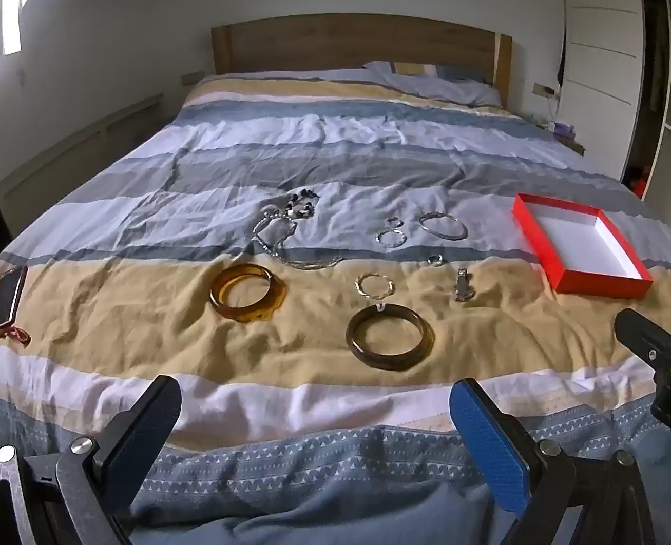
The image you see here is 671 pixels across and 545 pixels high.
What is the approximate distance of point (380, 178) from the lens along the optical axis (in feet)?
1.830

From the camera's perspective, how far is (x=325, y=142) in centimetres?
73.0

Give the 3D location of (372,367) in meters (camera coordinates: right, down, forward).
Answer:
(0.032, 0.079, 0.256)

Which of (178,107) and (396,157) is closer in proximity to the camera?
(396,157)

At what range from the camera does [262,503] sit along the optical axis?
0.538 ft

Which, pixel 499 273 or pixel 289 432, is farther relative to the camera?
pixel 499 273

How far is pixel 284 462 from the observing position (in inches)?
7.24

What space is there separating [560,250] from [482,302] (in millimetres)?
229

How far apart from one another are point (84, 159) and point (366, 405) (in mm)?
1702

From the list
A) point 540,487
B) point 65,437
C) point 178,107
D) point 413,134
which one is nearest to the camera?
point 540,487

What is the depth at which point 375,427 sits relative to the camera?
0.201 meters

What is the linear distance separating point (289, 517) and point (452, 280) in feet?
0.944

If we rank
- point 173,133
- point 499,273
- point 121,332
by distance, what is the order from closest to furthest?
1. point 121,332
2. point 499,273
3. point 173,133

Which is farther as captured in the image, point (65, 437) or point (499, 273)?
point (499, 273)

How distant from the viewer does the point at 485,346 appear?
0.266m

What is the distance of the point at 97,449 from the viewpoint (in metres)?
0.054

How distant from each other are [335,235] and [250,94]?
1240 mm

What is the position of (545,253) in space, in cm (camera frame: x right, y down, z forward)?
(29.1, -2.9, 36.9)

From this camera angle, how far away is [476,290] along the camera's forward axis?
0.333m

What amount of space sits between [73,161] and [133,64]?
0.772 meters

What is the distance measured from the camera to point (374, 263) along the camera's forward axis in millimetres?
373

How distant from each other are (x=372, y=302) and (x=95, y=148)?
5.552 feet

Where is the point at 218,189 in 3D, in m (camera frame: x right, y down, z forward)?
(-0.208, -0.152, 0.527)
